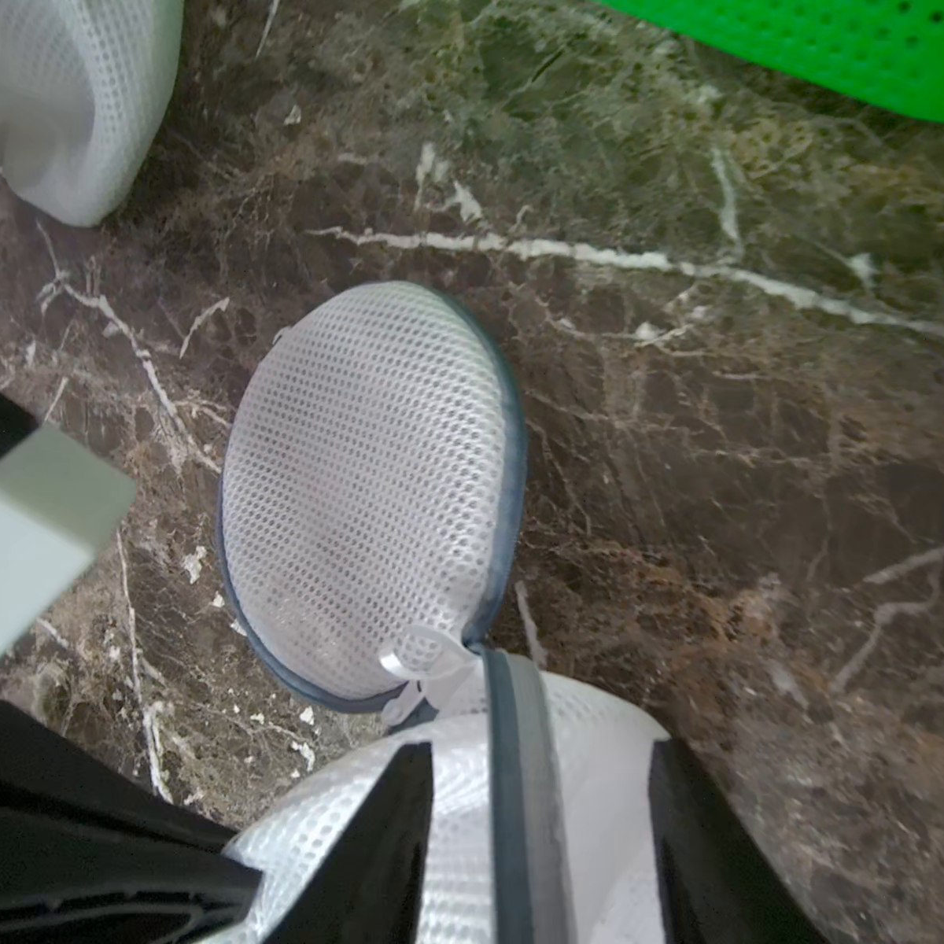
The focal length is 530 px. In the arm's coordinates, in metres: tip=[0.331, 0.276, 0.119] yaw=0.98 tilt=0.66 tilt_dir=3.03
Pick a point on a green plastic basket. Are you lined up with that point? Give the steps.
Green plastic basket: pixel (940, 60)
Going straight down, the gripper lands at: (633, 653)
Error right in the image ≈ 0.089 m
Error up in the image ≈ 0.153 m
Image right, in the arm's axes = (cos(yaw), sin(yaw)) = (cos(0.98), sin(0.98)) = (0.557, 0.830)
Image up, in the arm's axes = (-sin(yaw), cos(yaw)) = (-0.830, 0.557)
Move = error right × image right + error up × image up = 0.089 × (0.557, 0.830) + 0.153 × (-0.830, 0.557) = (-0.077, 0.159) m
Goal = tip + move = (0.331, 0.276) + (-0.077, 0.159) = (0.254, 0.435) m
Distance to move = √((-0.077)² + 0.159²) = 0.177 m
Lined up (within 0.02 m)? 0.177 ≥ 0.02, so no
